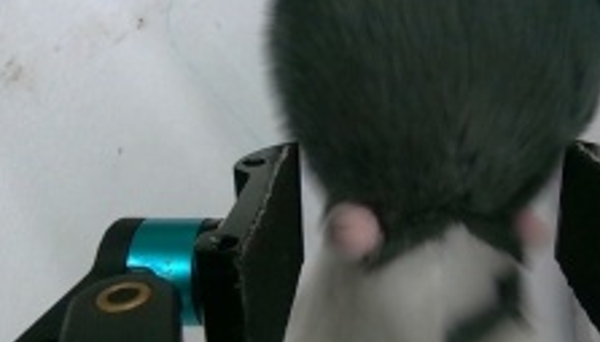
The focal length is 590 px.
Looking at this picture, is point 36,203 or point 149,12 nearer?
point 36,203

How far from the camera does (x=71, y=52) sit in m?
0.248

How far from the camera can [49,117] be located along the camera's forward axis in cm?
23.8

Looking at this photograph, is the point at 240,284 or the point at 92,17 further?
the point at 92,17

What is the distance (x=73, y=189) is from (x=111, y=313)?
16.8 centimetres

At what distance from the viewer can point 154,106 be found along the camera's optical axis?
0.754 ft

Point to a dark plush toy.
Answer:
(434,74)

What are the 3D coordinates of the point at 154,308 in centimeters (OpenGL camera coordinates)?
(-1.6, -1.5, -6.7)

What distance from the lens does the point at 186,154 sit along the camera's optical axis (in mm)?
219

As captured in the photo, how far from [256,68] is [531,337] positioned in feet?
0.447

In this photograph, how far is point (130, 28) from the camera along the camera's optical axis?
0.247 metres

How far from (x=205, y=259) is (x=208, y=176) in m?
0.141

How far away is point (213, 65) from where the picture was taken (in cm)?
23.1

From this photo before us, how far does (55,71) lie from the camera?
0.246 metres

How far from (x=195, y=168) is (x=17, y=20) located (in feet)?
0.364

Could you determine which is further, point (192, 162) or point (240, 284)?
point (192, 162)

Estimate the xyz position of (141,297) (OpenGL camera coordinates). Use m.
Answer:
(-0.018, -0.014, -0.069)

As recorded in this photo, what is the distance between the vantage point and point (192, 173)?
21.5cm
